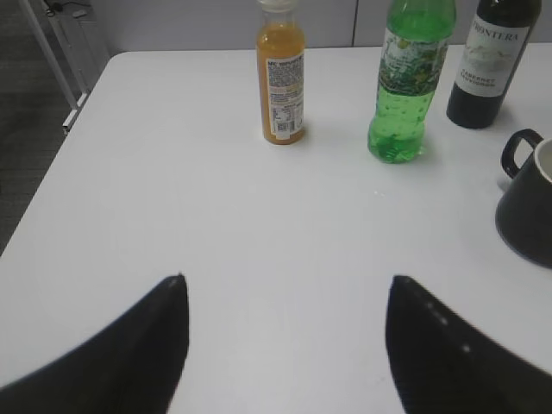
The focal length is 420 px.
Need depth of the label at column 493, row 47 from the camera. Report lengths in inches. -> It's about 17.4 in away.
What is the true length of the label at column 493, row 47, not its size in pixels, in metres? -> Probably 0.080 m.
